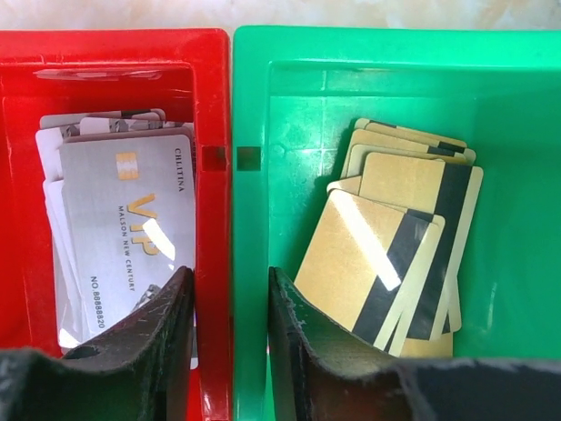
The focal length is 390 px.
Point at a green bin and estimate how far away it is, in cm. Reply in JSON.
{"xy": [560, 145], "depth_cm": 14.3}
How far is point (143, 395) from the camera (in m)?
0.061
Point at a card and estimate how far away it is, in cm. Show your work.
Position in the image: (373, 243)
Opposite edges: (309, 246), (419, 291)
Size in the image = sqrt((419 - 309)**2 + (291 - 246)**2) = 119 px
Actual size ~ 5.8 cm
Distance from the camera = focal length * actual size / size in the image = 390 * 5.8 / 119 = 19.0 cm
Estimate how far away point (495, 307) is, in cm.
17.8
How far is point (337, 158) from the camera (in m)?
0.184
